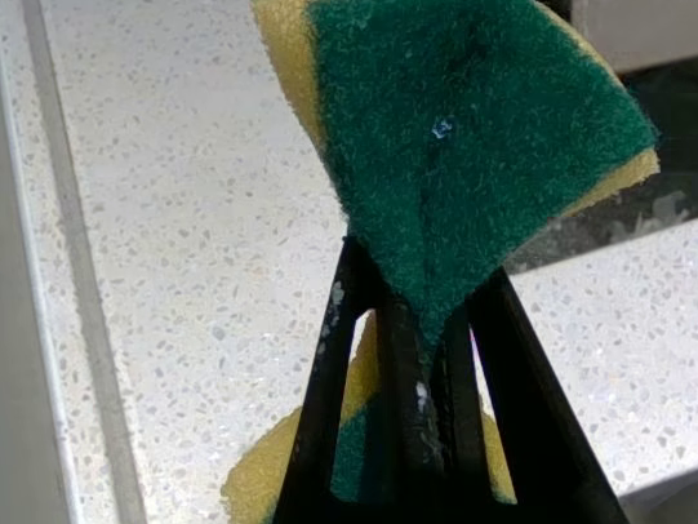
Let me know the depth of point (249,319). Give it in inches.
About 13.6 inches.
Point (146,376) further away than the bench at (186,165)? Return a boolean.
False
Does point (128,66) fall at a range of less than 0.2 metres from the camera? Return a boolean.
False
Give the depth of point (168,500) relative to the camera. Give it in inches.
About 12.3 inches.
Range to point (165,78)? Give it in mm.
About 412 millimetres.
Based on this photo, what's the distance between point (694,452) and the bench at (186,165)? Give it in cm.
About 24.6 centimetres.
